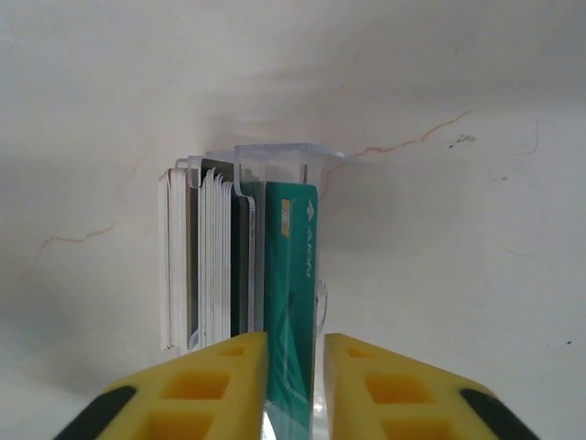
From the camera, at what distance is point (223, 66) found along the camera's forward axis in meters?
0.209

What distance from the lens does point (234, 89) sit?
0.208m

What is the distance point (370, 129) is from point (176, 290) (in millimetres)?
124

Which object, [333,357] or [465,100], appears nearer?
[333,357]

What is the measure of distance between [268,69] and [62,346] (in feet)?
0.875

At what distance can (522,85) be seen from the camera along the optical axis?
0.514 feet

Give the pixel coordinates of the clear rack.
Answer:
(274, 154)

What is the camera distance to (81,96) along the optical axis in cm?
25.1

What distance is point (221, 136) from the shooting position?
0.214 metres

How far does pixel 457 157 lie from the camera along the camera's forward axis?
0.554ft

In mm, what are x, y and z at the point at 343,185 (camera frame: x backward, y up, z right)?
(-190, 18, 28)

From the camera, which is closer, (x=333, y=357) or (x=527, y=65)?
(x=333, y=357)

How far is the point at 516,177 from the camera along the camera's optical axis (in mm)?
161

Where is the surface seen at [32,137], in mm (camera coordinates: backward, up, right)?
(-274, 64, -199)

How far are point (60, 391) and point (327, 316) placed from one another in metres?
0.244

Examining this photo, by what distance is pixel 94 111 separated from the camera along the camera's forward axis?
248 millimetres

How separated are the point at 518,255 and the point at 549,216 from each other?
2.1 centimetres

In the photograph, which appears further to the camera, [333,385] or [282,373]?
[282,373]
